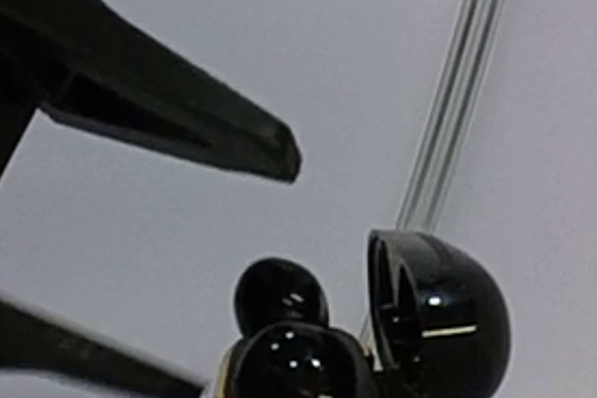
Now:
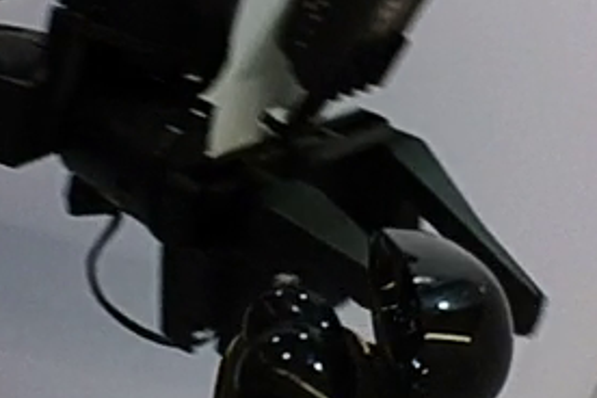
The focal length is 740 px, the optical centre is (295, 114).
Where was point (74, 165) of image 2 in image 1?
moved
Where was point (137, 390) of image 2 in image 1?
out of view
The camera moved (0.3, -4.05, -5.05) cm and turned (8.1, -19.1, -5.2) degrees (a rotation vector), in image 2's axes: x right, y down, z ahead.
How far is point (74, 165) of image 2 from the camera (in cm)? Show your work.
Match in image 1: it moved, so can't triangulate
Estimated depth ≈ 30.2 cm
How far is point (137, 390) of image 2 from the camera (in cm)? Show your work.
Match in image 1: out of view, so can't triangulate
Estimated depth ≈ 65.5 cm
